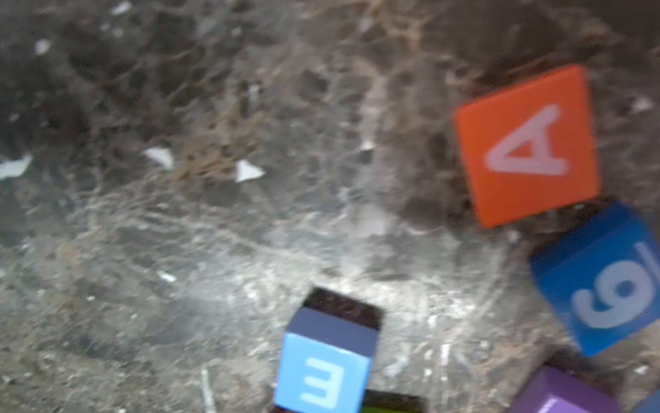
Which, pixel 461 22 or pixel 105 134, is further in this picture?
pixel 105 134

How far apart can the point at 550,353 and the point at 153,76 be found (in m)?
0.147

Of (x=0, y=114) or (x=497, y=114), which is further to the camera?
(x=0, y=114)

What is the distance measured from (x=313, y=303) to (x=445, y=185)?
6.0 cm

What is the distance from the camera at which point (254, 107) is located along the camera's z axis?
0.128 meters

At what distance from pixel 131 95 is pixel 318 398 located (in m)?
0.105

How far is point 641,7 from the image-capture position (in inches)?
3.65

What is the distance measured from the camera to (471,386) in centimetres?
13.4

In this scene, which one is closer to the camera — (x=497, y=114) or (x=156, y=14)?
(x=497, y=114)

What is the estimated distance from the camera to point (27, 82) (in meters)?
0.148

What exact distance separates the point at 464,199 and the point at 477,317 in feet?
0.126

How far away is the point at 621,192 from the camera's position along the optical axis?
104mm

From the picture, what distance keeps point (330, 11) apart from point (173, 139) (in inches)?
2.37

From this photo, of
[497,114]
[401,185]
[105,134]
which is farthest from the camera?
[105,134]

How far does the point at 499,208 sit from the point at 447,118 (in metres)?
0.028

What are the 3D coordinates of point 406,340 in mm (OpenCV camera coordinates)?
(27, 44, 136)

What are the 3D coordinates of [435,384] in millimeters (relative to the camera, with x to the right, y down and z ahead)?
(39, 60, 138)

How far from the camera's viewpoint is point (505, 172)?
3.84 inches

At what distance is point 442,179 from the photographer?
0.118 meters

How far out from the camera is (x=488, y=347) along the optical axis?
0.128m

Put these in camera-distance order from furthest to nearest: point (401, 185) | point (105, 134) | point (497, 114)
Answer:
point (105, 134), point (401, 185), point (497, 114)

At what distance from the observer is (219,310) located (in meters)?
0.154

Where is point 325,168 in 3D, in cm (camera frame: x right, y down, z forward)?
(0.0, -1.0, 12.7)
